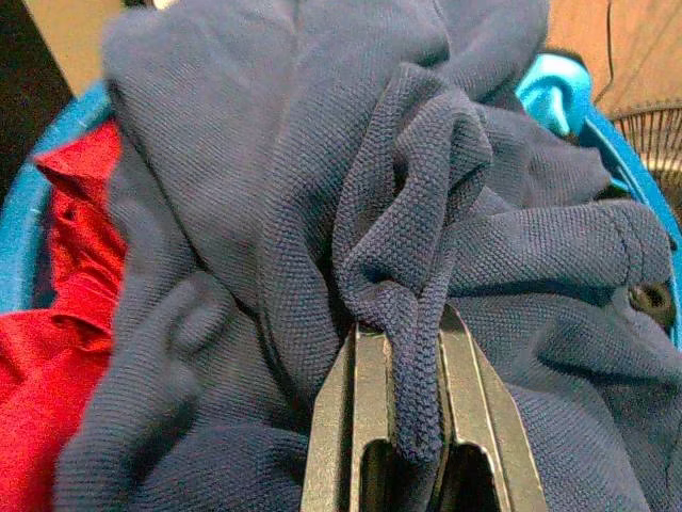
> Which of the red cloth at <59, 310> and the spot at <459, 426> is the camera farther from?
It would be the red cloth at <59, 310>.
